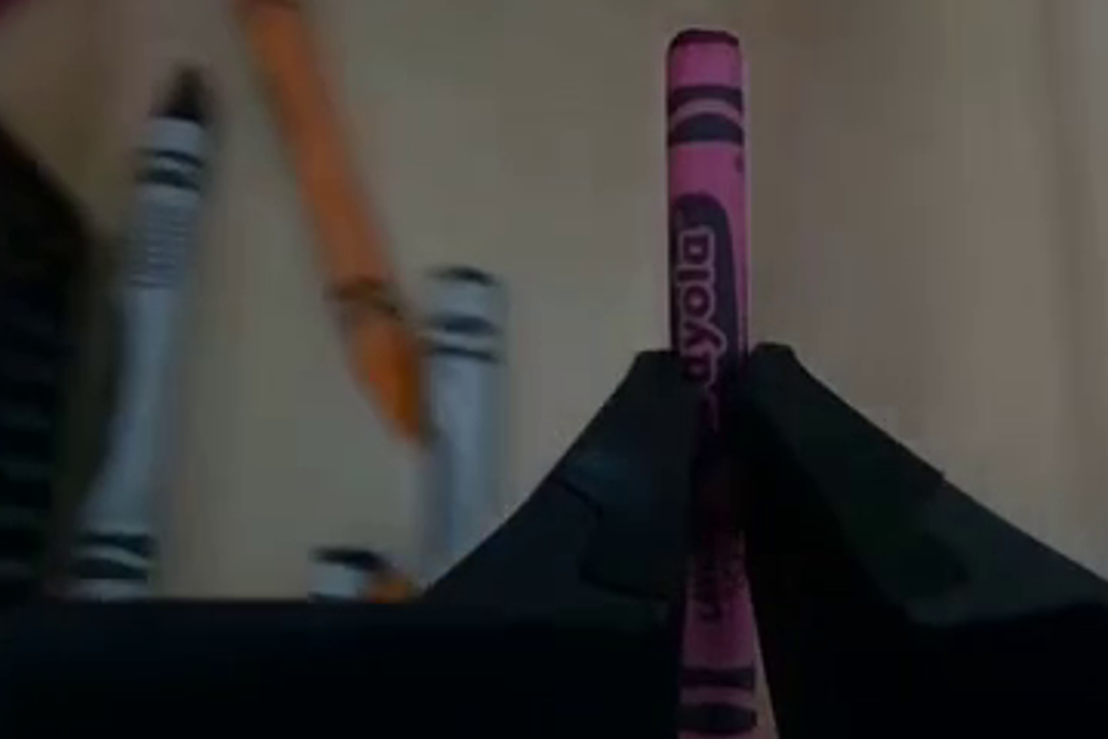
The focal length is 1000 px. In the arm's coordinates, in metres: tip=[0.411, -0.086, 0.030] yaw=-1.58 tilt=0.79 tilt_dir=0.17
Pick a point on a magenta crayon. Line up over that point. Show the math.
Magenta crayon: pixel (703, 173)
Spot straight below the gripper: (729, 449)
Gap right in the image: about 0.002 m
Gap up in the image: about 0.021 m
Image right, in the arm's axes = (cos(yaw), sin(yaw)) = (cos(-1.58), sin(-1.58)) = (-0.009, -1.000)
Image up, in the arm's axes = (-sin(yaw), cos(yaw)) = (1.000, -0.009)
Move = gap right * image right + gap up * image up = 0.002 * (-0.009, -1.000) + 0.021 * (1.000, -0.009) = (0.021, -0.002) m
Target = tip + move = (0.411, -0.086) + (0.021, -0.002) = (0.432, -0.088) m
Length of the move = sqrt(0.021^2 + (-0.002)^2) = 0.021 m
Lined up before the move (within 0.02 m)? 0.021 >= 0.02, so no
